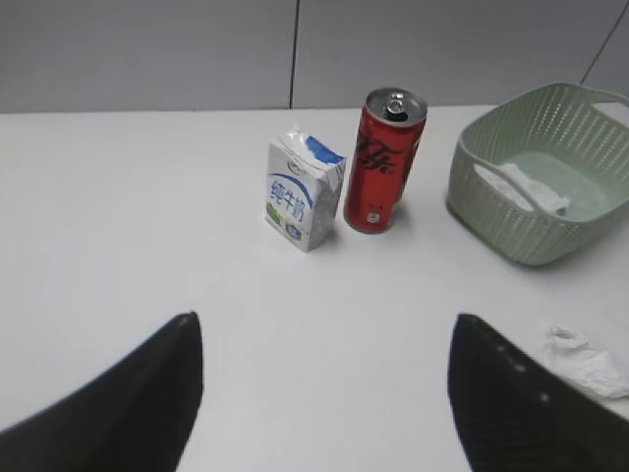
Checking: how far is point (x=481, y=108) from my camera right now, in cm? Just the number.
67.3
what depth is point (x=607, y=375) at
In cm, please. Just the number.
40.8
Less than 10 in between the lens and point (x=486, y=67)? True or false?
False
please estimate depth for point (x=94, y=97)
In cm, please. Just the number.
57.3
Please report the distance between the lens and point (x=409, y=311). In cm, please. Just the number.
44.3
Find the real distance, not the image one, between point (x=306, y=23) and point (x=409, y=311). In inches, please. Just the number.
13.3
